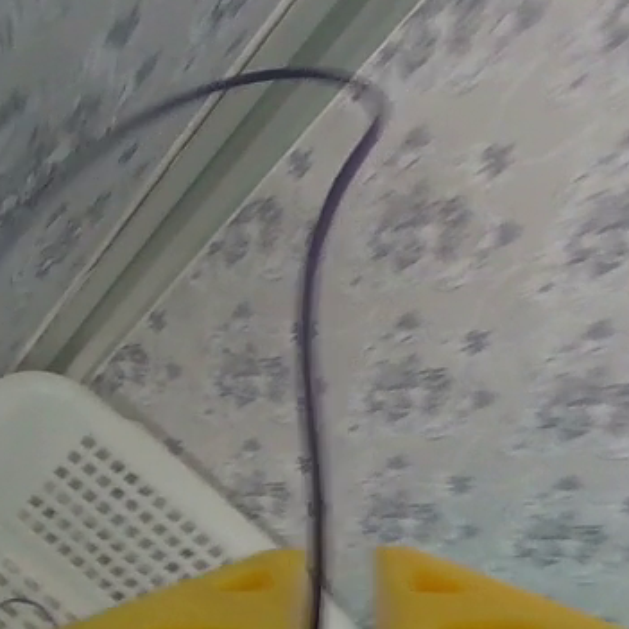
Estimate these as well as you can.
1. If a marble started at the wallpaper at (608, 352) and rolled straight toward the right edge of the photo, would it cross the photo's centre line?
No.
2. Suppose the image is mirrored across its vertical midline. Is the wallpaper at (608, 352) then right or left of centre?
Left.
